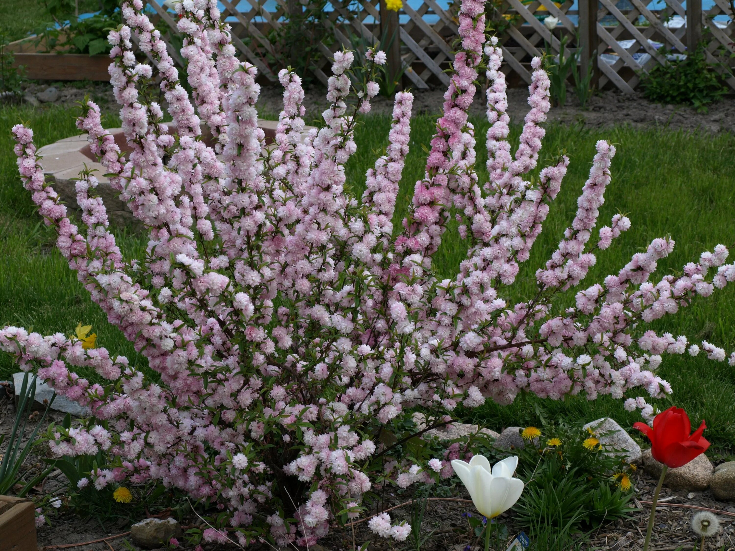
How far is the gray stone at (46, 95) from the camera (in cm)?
732.0
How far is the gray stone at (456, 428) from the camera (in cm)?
260.4
